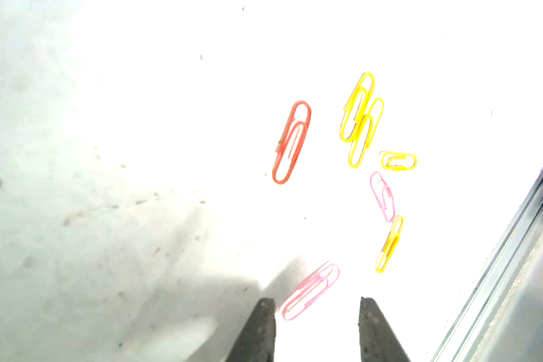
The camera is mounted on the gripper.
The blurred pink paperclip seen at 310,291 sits 4 in from the camera.
